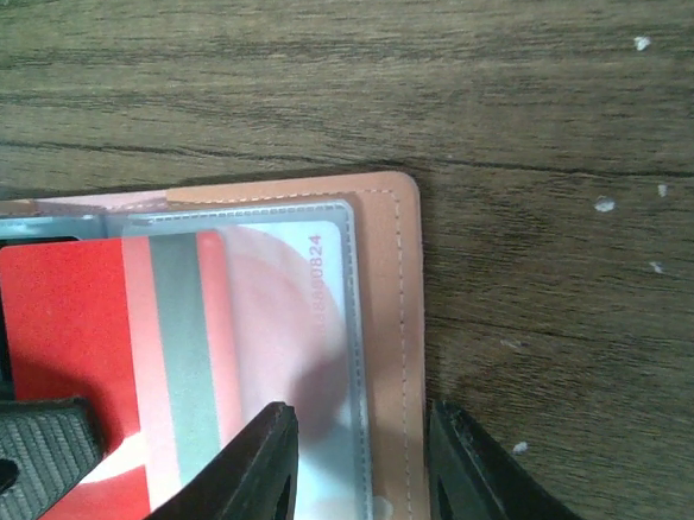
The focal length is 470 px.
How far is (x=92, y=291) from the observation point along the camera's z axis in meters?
0.106

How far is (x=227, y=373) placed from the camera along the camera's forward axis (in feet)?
0.336

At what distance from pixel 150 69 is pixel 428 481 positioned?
11.2 cm

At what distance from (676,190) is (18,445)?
13.7 cm

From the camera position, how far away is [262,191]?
10.1cm

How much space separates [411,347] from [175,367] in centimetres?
5.4

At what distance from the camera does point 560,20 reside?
0.080 m

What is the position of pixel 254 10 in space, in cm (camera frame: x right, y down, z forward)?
(-2.0, -5.3, 9.9)

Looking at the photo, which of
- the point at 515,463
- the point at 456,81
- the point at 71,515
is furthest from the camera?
the point at 71,515

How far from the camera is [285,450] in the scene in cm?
8.7

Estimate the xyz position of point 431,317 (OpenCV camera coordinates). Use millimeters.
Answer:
(17, 12, 94)

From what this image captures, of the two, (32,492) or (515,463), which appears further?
(32,492)

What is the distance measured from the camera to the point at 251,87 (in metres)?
0.101

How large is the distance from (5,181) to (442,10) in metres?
0.124

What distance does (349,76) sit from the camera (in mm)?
94

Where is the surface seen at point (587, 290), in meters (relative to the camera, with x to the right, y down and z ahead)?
(0.044, 0.006, 0.084)

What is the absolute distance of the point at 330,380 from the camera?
0.096 m

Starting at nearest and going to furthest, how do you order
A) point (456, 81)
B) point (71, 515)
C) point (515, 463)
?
point (515, 463), point (456, 81), point (71, 515)

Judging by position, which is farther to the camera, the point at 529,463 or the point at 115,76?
the point at 115,76

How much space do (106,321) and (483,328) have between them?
8.4 centimetres

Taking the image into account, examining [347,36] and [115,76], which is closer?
[347,36]

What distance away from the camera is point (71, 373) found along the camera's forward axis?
0.109 m

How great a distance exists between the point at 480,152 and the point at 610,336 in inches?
1.64
